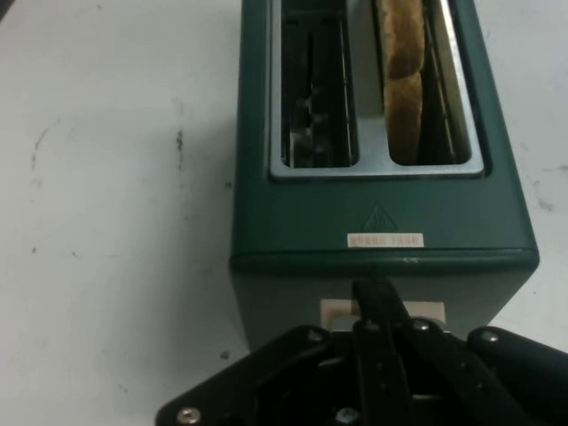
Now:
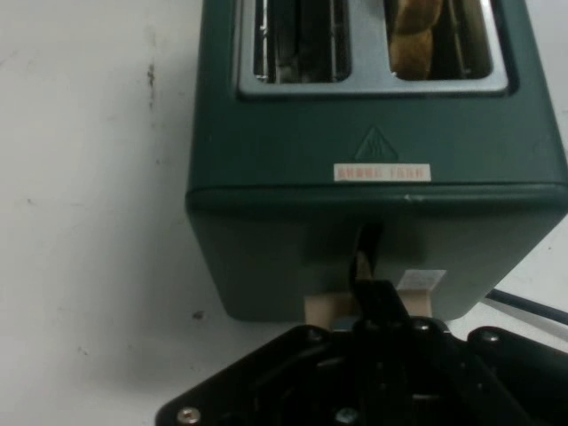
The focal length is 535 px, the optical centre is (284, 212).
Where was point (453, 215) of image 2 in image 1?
[442, 273]
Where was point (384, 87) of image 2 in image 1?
[386, 170]
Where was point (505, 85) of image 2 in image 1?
[481, 168]
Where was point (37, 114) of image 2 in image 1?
[79, 176]
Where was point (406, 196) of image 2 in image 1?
[405, 259]
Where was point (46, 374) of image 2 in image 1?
[91, 410]
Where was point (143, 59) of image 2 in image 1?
[172, 127]
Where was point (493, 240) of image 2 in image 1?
[476, 292]
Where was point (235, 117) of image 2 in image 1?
[268, 195]
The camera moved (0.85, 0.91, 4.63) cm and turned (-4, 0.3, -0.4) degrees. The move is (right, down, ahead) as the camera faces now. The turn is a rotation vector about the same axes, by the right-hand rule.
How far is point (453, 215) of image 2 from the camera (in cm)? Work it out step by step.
Match in image 1: (442, 273)
Lens distortion: small
Corrected for the turn = (442, 273) rotated by (4, -0.3, 0.4) degrees = (438, 236)
Shift in y = 236 − 215 = 21 px
Pixels from centre = 236 − 212 = 24 px
Depth = (focal length × move down − pixels from centre × move ahead) ÷ shift = (535 × 0.91 − 24 × 4.63) ÷ 21 = (486.85 − 111.12) ÷ 21 = 375.73 ÷ 21 = 17.9 cm
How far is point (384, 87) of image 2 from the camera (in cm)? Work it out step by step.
Match in image 1: (386, 170)
Lens distortion: small
Corrected for the turn = (386, 170) rotated by (4, -0.3, 0.4) degrees = (384, 133)
Shift in y = 133 − 87 = 46 px
Pixels from centre = 133 − 212 = -79 px
Depth = (focal length × move down − pixels from centre × move ahead) ÷ shift = (535 × 0.91 − (-79) × 4.63) ÷ 46 = (486.85 − (-365.77)) ÷ 46 = 852.62 ÷ 46 = 18.5 cm
